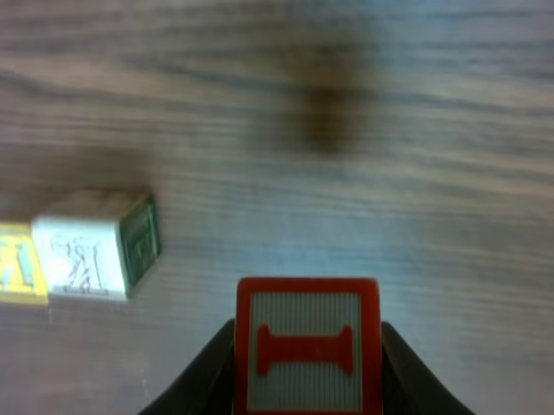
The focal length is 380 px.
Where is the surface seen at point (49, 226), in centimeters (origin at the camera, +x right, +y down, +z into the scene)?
(-7.8, 0.7, 13.4)

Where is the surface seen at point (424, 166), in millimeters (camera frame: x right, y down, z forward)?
(56, -15, 137)

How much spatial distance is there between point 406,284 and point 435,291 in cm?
1.3

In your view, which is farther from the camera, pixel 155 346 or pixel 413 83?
pixel 155 346

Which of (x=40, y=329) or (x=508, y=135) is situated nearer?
(x=508, y=135)

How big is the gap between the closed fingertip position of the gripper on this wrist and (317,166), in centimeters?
7.1

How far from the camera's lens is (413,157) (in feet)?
0.448

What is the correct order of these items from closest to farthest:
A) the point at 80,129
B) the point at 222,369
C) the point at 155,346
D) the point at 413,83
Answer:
the point at 222,369, the point at 413,83, the point at 80,129, the point at 155,346

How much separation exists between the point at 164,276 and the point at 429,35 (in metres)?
0.145

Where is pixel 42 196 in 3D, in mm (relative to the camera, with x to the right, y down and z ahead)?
(-99, -5, 166)

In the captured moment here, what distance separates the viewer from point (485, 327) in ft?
0.528

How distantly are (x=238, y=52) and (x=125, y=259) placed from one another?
0.275 feet

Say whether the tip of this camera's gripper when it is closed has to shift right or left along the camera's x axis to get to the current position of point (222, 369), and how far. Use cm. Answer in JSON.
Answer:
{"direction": "left", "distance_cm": 1.8}

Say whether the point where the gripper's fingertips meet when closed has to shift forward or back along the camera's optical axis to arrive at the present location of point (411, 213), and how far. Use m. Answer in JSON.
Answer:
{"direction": "forward", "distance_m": 0.051}

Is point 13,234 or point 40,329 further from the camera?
point 40,329

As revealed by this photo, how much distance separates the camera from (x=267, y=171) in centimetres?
14.7

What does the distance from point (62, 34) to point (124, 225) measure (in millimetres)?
72

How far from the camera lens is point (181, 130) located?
5.75 inches

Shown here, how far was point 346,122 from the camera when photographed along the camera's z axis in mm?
136

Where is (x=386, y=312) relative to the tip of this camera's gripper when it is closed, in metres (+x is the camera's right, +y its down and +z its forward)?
(0.042, 0.013, 0.071)

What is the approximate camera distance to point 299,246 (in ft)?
0.518

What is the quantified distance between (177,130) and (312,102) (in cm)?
5.3

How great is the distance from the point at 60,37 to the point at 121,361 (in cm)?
15.2

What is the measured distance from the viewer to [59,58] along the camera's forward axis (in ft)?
0.466

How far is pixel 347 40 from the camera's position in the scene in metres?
0.125

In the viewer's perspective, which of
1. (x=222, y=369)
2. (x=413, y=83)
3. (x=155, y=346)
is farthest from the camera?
(x=155, y=346)

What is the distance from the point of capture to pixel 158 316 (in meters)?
0.183
